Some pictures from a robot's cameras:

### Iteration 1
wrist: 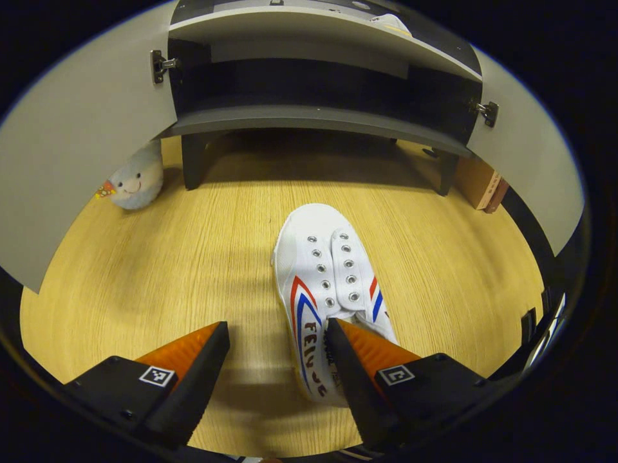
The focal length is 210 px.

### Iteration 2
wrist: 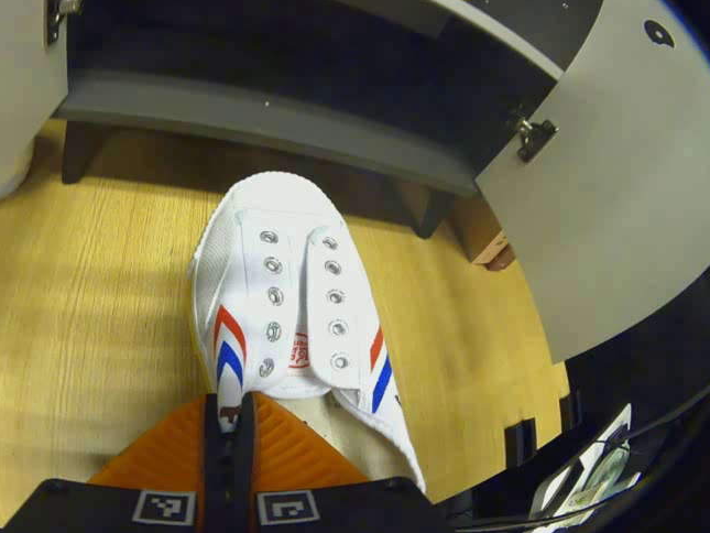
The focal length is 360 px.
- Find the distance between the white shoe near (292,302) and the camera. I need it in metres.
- Approx. 0.148 m
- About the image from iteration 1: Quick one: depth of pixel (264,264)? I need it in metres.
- Approx. 0.217 m
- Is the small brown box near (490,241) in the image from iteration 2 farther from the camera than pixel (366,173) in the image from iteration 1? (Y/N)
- Y
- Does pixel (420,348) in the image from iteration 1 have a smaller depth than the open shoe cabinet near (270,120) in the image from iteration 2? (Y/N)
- Y
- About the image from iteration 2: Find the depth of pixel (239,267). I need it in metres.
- Approx. 0.141 m
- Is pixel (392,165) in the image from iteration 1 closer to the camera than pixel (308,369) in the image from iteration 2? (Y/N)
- N
